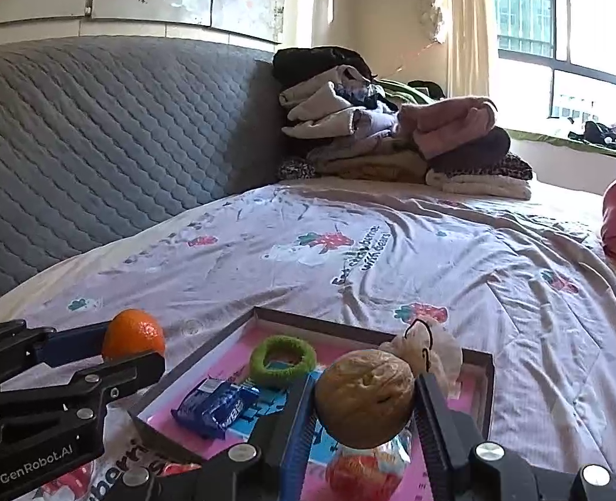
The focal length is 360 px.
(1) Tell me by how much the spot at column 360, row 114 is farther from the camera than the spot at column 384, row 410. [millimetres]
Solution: Roughly 1233 mm
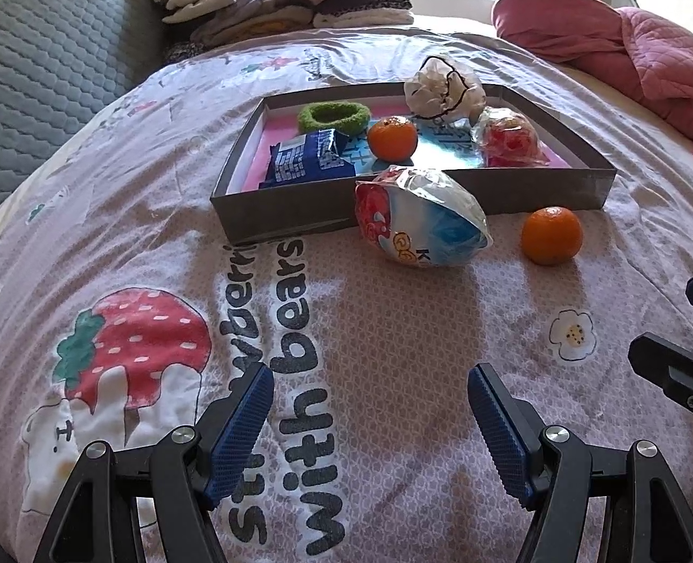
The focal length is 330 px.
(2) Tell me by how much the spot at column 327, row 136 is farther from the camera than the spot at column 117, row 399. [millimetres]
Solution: Roughly 99 mm
